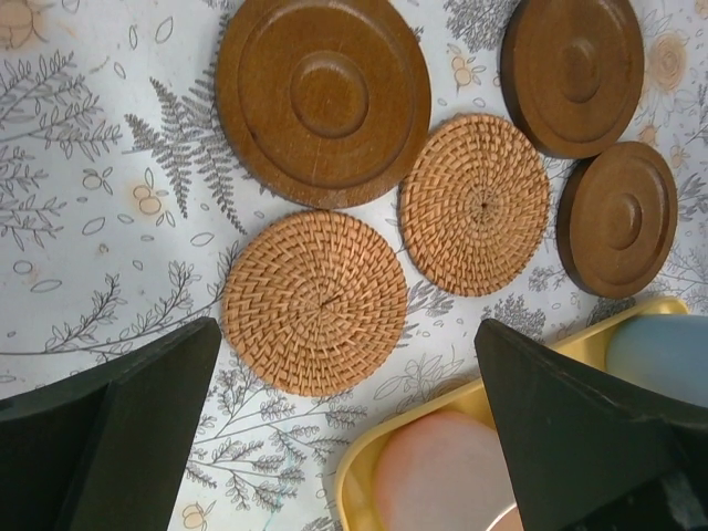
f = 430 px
The estimated width of the woven coaster @ (315, 292) is 94 millimeters.
The distance from the camera to the light blue cup is 284 millimeters.
From the woven coaster @ (315, 292) to the dark wooden coaster @ (323, 83) it is 102 millimeters.
The 3D distance between the yellow tray @ (586, 347) and the light blue cup @ (657, 353) comes to 43 millimeters.
Of the two, the yellow tray and the dark wooden coaster @ (323, 83), the farther is the yellow tray.
